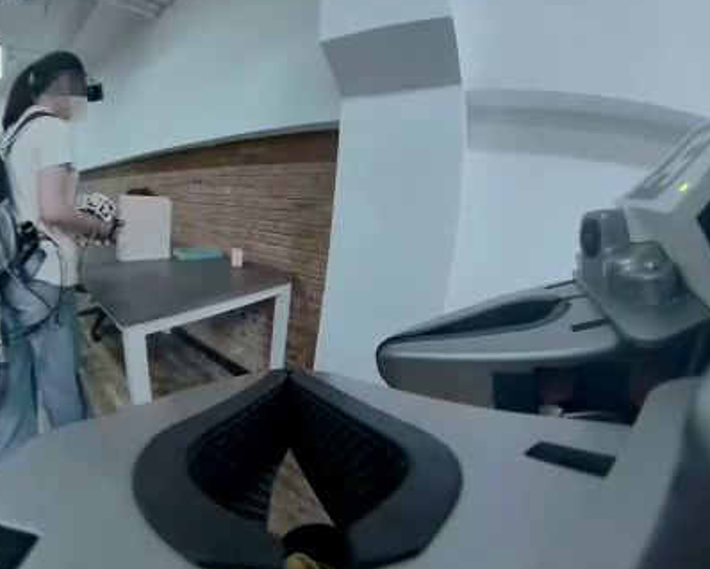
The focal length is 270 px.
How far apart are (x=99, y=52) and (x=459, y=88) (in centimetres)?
438.5

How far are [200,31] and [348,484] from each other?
7.051 feet

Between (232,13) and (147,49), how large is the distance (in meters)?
1.212

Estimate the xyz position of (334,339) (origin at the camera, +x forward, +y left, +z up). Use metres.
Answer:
(1.023, 0.072, -0.207)

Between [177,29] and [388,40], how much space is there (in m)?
1.846

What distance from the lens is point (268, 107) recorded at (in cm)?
101.3

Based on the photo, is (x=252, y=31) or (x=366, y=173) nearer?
(x=366, y=173)

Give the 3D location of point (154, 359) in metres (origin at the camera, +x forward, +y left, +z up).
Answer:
(1.479, 1.281, -0.556)

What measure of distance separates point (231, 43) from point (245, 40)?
4.72 inches

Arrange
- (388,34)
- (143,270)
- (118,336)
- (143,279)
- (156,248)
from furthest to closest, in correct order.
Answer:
(118,336), (156,248), (143,270), (143,279), (388,34)

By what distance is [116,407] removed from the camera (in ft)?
3.322

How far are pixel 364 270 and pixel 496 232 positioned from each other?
0.471 m

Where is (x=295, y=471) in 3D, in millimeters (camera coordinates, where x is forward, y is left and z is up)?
(1053, 209, -804)

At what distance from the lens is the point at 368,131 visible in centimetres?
82.4

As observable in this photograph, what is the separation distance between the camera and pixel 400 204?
2.743ft

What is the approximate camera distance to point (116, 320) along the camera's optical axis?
0.545 meters

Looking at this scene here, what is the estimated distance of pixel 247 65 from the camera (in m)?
1.007

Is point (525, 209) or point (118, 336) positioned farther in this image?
point (118, 336)

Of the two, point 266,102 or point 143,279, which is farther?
point 266,102

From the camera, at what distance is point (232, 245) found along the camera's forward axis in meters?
1.419

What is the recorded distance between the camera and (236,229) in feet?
4.542

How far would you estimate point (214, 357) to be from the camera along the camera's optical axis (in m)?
1.643

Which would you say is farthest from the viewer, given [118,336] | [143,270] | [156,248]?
[118,336]
